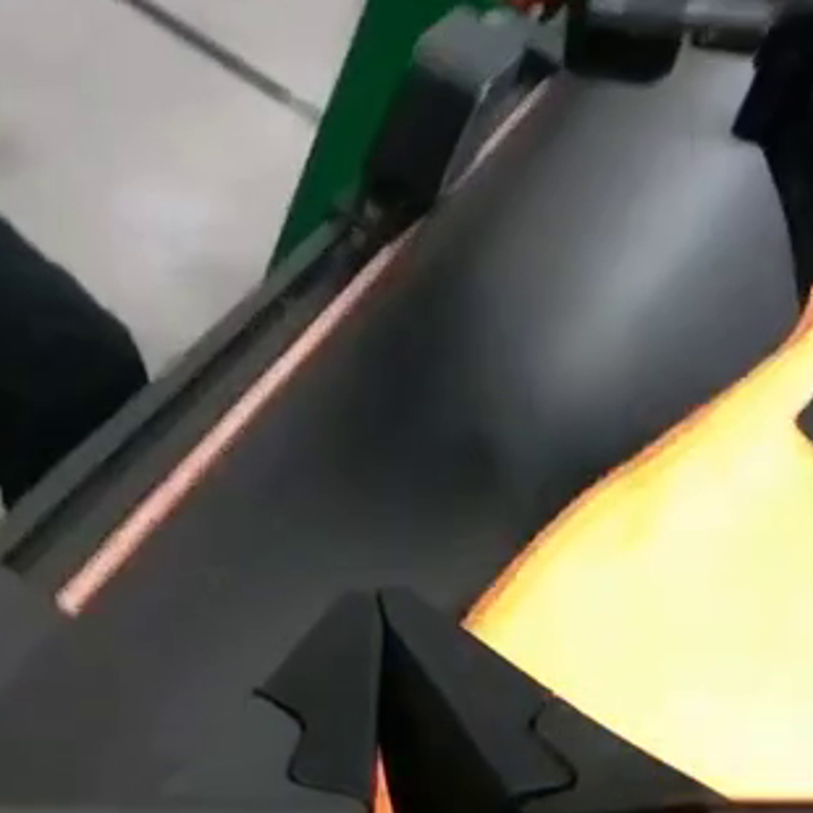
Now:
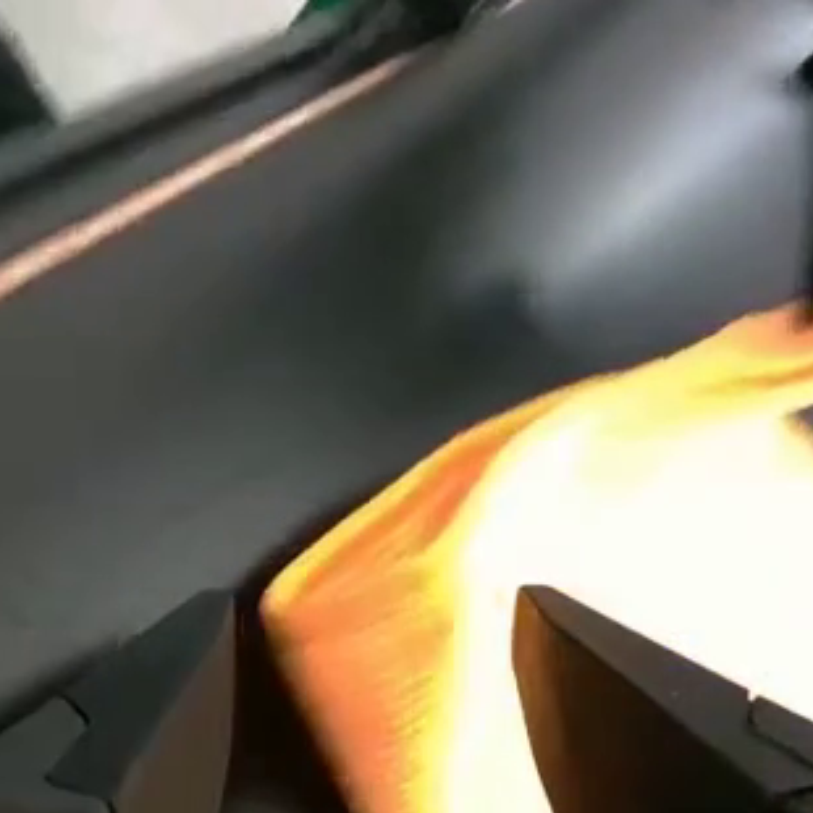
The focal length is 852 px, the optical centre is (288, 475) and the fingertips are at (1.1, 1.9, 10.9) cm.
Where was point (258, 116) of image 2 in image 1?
[293, 329]
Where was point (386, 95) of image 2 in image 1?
[394, 275]
